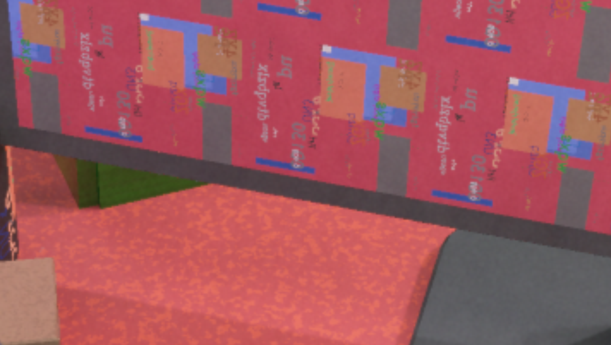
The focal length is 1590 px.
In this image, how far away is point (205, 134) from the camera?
0.61 m

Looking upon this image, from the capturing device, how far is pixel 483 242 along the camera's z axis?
27.26 inches

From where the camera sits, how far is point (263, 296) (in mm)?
677

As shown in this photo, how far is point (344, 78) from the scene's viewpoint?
1.888ft

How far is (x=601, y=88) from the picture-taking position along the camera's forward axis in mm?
549

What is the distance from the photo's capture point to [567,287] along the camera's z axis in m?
0.67
